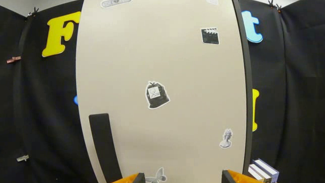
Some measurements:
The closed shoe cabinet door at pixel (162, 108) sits 0.25 meters from the camera.
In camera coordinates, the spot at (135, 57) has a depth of 0.24 meters.
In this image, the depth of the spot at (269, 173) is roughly 0.39 meters.
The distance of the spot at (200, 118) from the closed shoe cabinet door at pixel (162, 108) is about 0.07 meters.
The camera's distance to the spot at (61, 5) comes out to 0.79 meters.
